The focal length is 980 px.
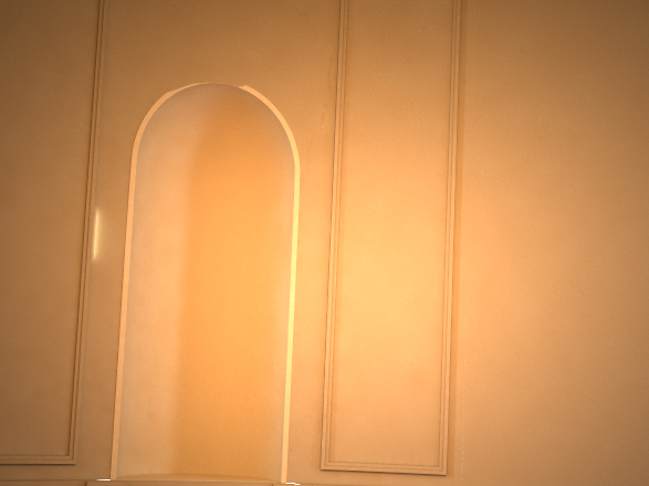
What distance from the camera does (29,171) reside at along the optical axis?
206 inches

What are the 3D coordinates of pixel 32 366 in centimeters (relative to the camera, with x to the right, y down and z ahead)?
(-152, 64, 512)

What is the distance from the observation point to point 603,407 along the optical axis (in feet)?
17.1

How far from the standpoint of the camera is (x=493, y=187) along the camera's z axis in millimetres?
5604

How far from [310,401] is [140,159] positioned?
1.69 metres

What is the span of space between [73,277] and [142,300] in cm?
53

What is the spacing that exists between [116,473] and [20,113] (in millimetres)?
1996

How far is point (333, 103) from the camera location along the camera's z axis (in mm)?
5779

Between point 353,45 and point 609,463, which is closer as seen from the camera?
point 609,463

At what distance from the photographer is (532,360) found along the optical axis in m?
5.39

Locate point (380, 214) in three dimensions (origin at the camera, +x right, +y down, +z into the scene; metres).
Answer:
(0.33, -0.16, 5.67)

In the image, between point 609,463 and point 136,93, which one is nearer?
point 609,463

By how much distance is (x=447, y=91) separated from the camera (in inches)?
226

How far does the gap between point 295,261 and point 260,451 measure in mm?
1140

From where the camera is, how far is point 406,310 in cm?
558

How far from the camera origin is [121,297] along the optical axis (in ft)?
17.6

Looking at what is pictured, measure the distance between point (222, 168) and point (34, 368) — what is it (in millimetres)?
1712

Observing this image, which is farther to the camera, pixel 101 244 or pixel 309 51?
pixel 309 51

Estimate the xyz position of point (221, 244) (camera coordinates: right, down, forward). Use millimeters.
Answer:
(-627, 12, 6010)

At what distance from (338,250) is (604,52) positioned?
1.86 meters

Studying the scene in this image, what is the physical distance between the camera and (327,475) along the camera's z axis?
5.45 metres
